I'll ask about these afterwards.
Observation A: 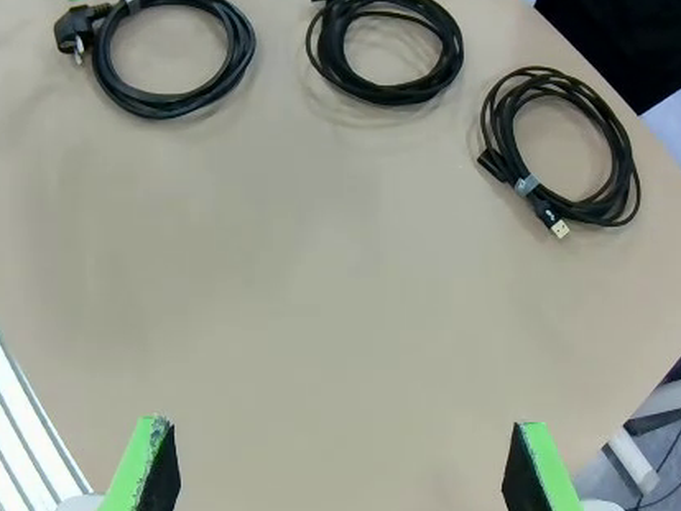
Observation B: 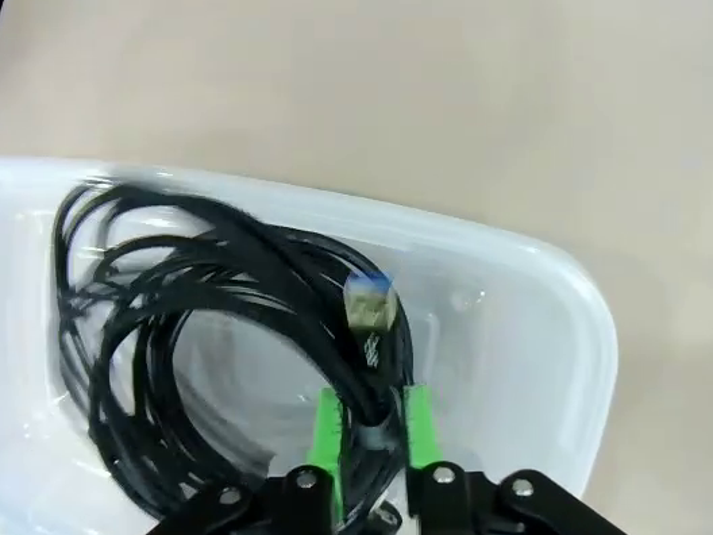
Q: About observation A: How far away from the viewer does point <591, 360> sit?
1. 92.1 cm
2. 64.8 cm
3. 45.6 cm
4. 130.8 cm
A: 3.
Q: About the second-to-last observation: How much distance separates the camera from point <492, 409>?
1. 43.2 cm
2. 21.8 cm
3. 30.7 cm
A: 1.
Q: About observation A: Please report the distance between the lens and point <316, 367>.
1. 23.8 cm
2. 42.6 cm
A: 2.
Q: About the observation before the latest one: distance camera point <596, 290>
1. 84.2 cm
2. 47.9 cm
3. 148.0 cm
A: 2.
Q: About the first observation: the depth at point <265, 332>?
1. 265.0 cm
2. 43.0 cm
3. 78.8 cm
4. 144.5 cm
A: 2.
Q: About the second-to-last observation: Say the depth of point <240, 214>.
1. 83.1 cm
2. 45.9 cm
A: 2.
